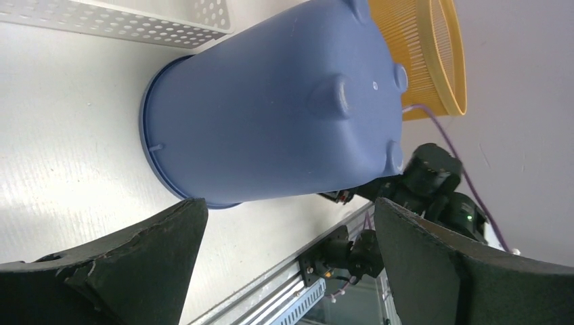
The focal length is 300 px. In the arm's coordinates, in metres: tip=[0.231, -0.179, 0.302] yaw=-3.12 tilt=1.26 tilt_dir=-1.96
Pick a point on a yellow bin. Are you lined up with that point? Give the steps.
Yellow bin: at (417, 23)
Spot straight below the gripper: (86, 218)
Offset right in the image: about 0.297 m
Offset up in the image: about 0.283 m
Image right, in the arm's axes = (cos(yaw), sin(yaw)) = (cos(-3.12), sin(-3.12)) = (-1.000, -0.022)
Image up, in the arm's axes = (-sin(yaw), cos(yaw)) = (0.022, -1.000)
Move = offset right * image right + offset up * image up = 0.297 * (-1.000, -0.022) + 0.283 * (0.022, -1.000) = (-0.291, -0.290) m
Goal = tip + move = (0.231, -0.179) + (-0.291, -0.290) = (-0.060, -0.469) m
Length of the move = sqrt((-0.291)^2 + (-0.290)^2) = 0.411 m
Lined up (within 0.02 m)? 0.411 >= 0.02, so no
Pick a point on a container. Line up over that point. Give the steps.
Container: at (271, 118)
Spot straight below the gripper: (86, 218)
Offset right in the image: about 0.074 m
Offset up in the image: about 0.088 m
Image right, in the arm's axes = (cos(yaw), sin(yaw)) = (cos(-3.12), sin(-3.12)) = (-1.000, -0.022)
Image up, in the arm's axes = (-sin(yaw), cos(yaw)) = (0.022, -1.000)
Move = offset right * image right + offset up * image up = 0.074 * (-1.000, -0.022) + 0.088 * (0.022, -1.000) = (-0.072, -0.090) m
Goal = tip + move = (0.231, -0.179) + (-0.072, -0.090) = (0.159, -0.269) m
Length of the move = sqrt((-0.072)^2 + (-0.090)^2) = 0.115 m
Already lined up (within 0.02 m)? 0.115 >= 0.02, so no
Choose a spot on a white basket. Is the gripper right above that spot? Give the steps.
White basket: at (172, 23)
Spot straight below the gripper: (86, 218)
Offset right in the image: about 0.037 m
Offset up in the image: about 0.227 m
Image right, in the arm's axes = (cos(yaw), sin(yaw)) = (cos(-3.12), sin(-3.12)) = (-1.000, -0.022)
Image up, in the arm's axes = (-sin(yaw), cos(yaw)) = (0.022, -1.000)
Move = offset right * image right + offset up * image up = 0.037 * (-1.000, -0.022) + 0.227 * (0.022, -1.000) = (-0.032, -0.228) m
Goal = tip + move = (0.231, -0.179) + (-0.032, -0.228) = (0.199, -0.407) m
Length of the move = sqrt((-0.032)^2 + (-0.228)^2) = 0.230 m
Lined up (within 0.02 m)? 0.230 >= 0.02, so no
